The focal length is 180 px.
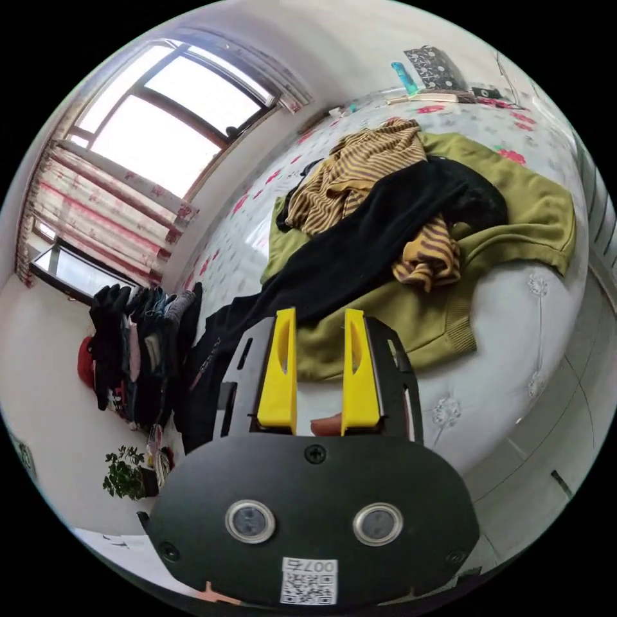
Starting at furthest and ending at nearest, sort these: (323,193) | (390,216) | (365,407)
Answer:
1. (323,193)
2. (390,216)
3. (365,407)

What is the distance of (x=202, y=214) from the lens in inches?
53.38

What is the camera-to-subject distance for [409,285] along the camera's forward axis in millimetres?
218

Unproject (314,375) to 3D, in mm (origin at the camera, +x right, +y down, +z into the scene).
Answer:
(7, 89, 256)

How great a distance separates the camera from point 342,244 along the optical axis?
11.16 inches

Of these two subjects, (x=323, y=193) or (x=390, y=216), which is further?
(x=323, y=193)

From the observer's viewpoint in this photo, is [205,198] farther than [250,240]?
Yes

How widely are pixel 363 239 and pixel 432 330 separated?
0.165 metres

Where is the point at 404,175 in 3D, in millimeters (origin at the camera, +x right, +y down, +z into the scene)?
(148, -218, 208)

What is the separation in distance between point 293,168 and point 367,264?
0.901 meters

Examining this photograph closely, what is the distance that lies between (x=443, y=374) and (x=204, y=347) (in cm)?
68.9

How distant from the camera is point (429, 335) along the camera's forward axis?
18.4cm

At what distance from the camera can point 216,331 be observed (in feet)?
1.756

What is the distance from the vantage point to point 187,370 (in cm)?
65.9

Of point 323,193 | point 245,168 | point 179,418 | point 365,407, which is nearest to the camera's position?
point 365,407

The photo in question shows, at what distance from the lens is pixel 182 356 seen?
0.737 metres

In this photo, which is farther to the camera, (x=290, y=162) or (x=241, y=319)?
(x=290, y=162)

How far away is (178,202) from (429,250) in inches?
72.32

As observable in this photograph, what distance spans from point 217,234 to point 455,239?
1480mm

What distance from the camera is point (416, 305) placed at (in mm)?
205

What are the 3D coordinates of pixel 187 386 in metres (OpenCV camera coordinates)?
(-0.498, 0.292, 0.607)

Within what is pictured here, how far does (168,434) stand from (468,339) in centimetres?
127.8

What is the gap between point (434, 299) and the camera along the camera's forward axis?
0.637 feet
